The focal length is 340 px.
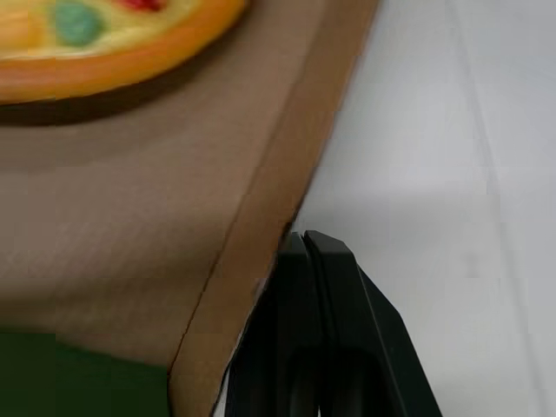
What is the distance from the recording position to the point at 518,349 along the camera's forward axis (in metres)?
0.13

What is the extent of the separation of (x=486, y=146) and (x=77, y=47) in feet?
0.52

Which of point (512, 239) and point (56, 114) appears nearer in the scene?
point (56, 114)

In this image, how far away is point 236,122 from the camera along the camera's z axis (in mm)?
116

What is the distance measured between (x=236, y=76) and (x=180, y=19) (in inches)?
0.97

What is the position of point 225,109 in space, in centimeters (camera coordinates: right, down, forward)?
(-1.8, -3.4, 11.6)

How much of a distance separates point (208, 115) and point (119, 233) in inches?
1.85

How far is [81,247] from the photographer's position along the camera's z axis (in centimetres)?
9.4

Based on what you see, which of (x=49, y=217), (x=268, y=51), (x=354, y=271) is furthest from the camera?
(x=268, y=51)

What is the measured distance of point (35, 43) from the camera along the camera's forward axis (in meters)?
0.09

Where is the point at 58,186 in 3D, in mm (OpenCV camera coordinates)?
(-63, -7, 97)

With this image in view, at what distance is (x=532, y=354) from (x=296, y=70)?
0.14 meters

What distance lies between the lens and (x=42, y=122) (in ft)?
0.32

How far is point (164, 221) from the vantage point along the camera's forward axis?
100 millimetres

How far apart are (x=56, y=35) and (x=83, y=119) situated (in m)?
0.02

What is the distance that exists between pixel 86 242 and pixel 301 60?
93mm

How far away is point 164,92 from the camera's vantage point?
109mm

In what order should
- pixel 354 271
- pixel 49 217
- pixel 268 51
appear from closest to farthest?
pixel 354 271 → pixel 49 217 → pixel 268 51

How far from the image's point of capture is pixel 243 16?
12.0 centimetres

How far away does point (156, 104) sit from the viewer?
0.11 metres

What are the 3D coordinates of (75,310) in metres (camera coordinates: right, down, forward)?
(-0.053, 0.026, 0.087)

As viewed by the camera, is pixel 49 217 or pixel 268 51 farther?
pixel 268 51
